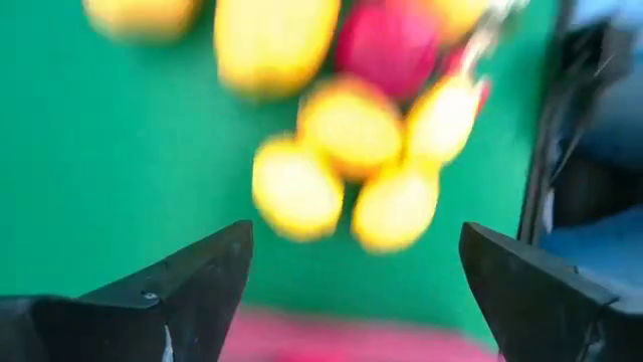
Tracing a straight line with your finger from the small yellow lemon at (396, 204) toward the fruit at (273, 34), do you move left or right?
left
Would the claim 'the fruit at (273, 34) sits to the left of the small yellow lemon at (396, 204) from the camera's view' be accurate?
yes
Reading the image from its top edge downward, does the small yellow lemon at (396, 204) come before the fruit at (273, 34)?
no
